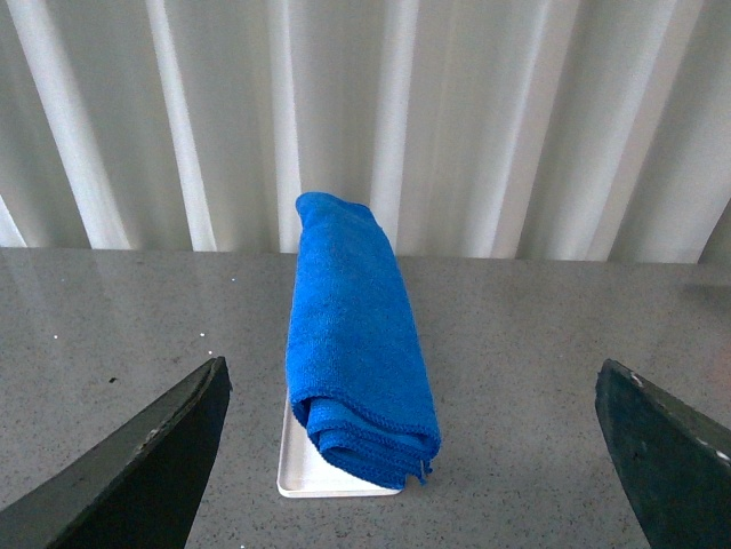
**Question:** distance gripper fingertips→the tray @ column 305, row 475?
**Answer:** Around 12.9 in, I'd say.

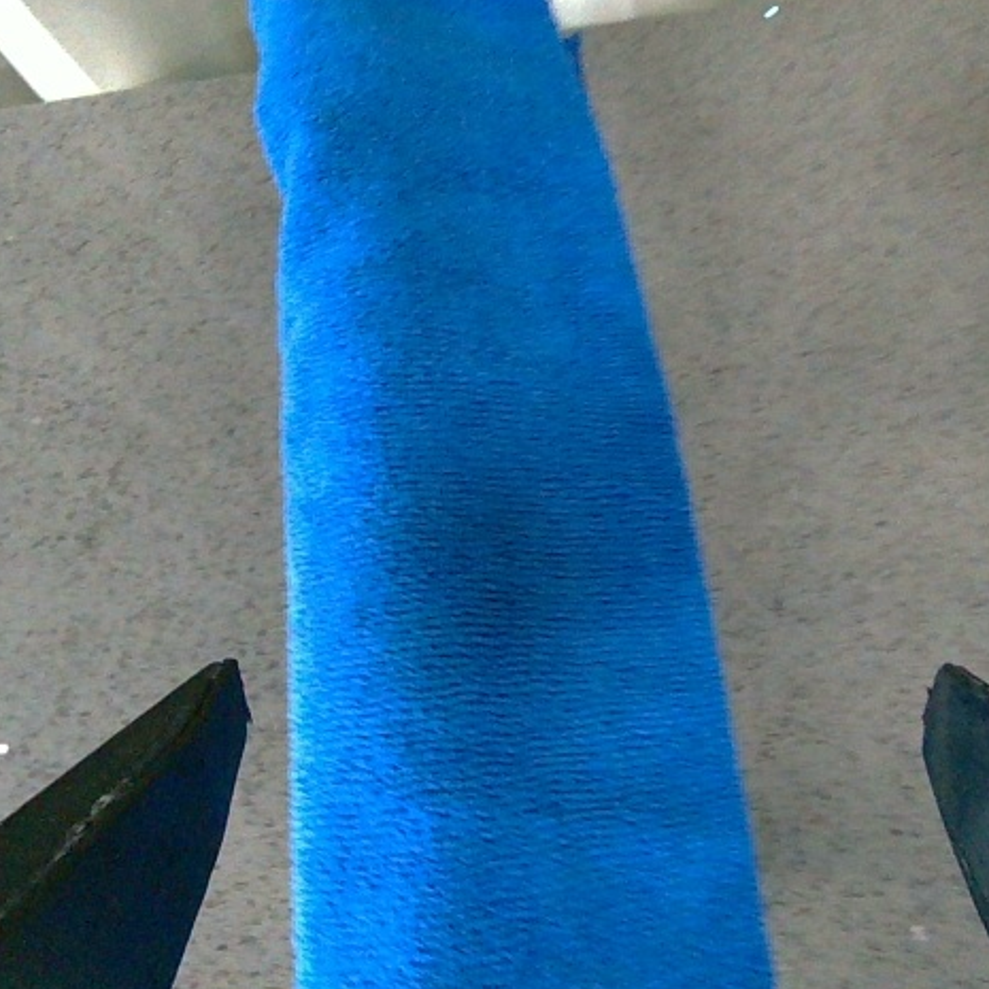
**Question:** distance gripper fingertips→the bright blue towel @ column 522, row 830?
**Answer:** Around 3.1 in, I'd say.

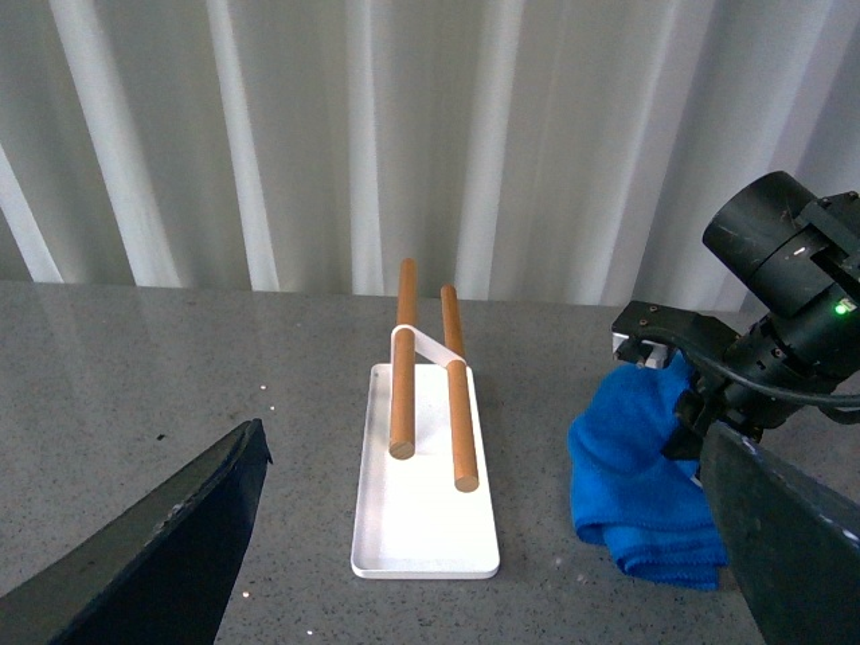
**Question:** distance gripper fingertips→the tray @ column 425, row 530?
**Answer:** Around 13.2 in, I'd say.

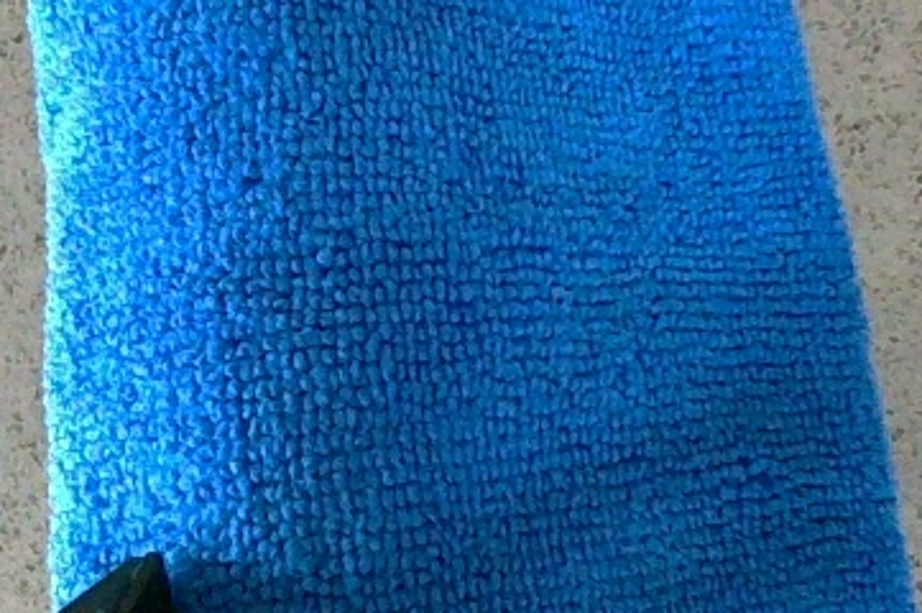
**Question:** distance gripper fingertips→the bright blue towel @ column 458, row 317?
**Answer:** Around 1.2 in, I'd say.

